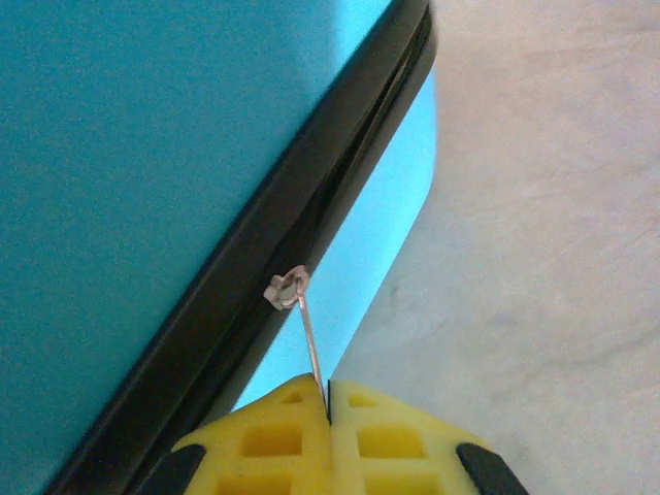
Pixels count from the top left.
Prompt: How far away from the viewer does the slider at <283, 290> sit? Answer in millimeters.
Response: 93 mm

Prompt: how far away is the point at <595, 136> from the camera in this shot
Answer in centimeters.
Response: 20.2 cm

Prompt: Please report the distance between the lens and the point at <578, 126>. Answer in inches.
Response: 8.2 in

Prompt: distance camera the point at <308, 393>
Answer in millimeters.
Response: 82 mm

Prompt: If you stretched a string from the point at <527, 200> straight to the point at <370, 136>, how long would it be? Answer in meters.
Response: 0.127 m

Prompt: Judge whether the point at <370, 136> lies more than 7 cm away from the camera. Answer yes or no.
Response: Yes

